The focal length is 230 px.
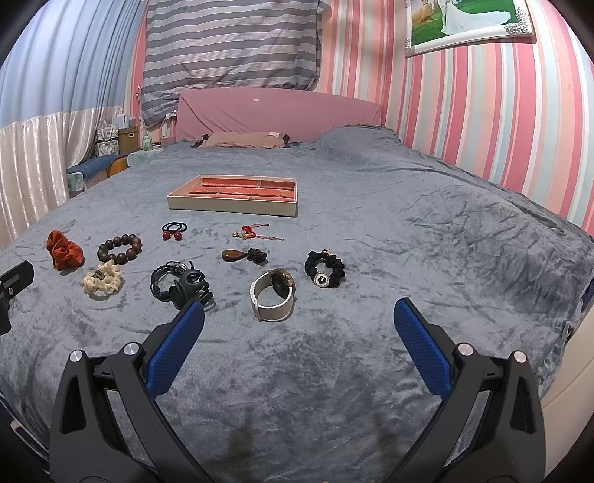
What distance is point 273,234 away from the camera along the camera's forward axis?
17.51 inches

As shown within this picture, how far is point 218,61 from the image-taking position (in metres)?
1.576

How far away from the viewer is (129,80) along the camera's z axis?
59.67 inches

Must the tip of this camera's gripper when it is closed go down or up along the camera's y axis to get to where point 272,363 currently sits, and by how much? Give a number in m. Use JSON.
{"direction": "down", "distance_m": 0.090}

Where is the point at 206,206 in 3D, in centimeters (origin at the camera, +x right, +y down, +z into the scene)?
(-21.6, -7.2, 51.7)

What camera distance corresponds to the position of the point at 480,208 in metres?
0.466

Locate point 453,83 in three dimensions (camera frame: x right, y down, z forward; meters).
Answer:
(1.026, -0.998, 0.982)

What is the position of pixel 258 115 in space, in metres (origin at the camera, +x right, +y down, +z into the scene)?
(-0.350, -1.096, 1.865)

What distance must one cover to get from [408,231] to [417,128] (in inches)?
57.14

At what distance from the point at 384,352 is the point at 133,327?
0.960ft

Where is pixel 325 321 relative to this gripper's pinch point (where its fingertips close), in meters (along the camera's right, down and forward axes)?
(0.034, 0.067, 0.137)

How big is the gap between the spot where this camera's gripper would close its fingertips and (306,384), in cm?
11.9

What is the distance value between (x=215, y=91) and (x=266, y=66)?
1.750ft

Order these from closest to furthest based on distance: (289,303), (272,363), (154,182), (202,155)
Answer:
(272,363) < (289,303) < (154,182) < (202,155)

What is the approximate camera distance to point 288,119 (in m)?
1.904

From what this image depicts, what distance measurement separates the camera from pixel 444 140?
1.198m

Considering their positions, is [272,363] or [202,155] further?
[202,155]

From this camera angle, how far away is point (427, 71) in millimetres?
1198

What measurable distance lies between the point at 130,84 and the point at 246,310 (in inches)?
108.21

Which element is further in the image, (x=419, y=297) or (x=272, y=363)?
(x=419, y=297)

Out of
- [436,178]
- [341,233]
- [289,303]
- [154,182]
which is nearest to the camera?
[289,303]

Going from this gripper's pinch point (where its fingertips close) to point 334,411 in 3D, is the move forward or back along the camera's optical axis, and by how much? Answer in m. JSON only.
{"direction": "forward", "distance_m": 0.032}

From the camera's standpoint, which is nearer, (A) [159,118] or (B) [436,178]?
(B) [436,178]

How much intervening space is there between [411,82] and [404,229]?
1.726 m

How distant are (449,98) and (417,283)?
147.0 cm

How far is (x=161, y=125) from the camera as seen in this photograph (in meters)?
1.850

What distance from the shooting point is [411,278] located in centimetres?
35.4
